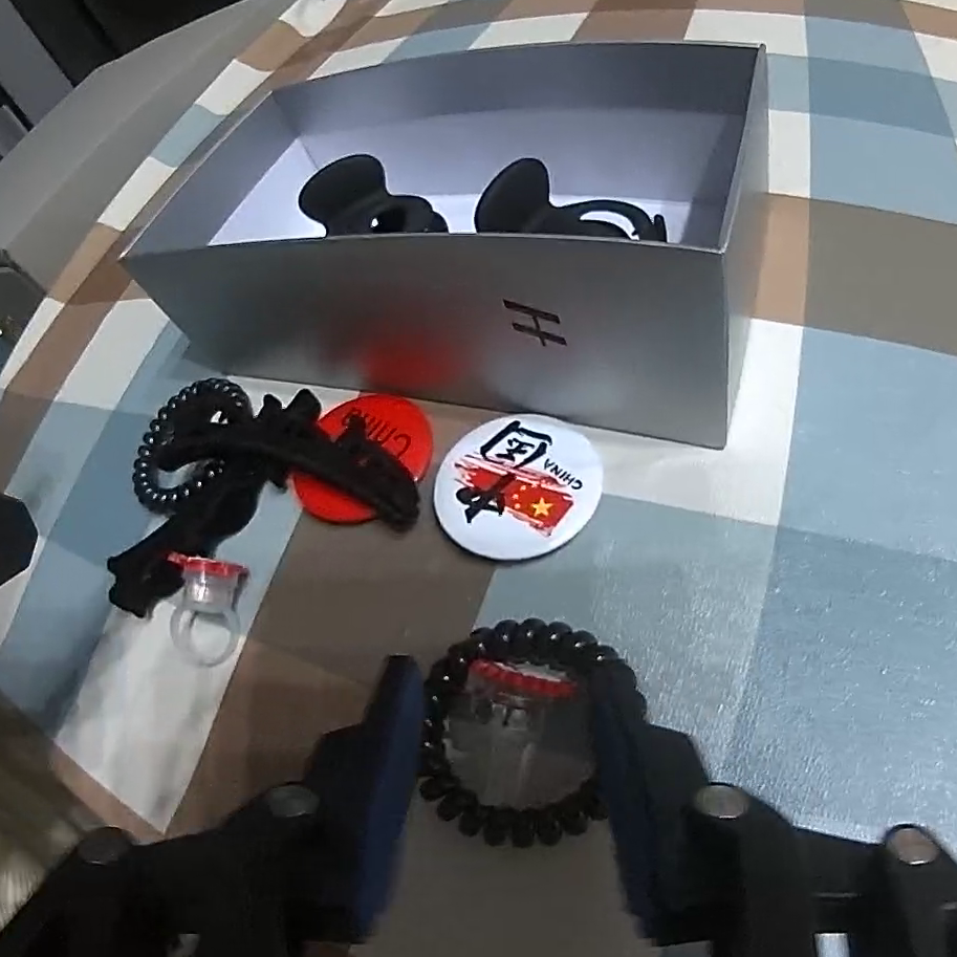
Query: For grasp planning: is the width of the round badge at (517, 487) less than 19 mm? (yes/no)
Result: No.
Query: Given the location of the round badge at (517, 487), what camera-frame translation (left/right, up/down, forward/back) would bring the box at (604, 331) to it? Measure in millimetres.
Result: Left 18 mm; down 32 mm; forward 26 mm.
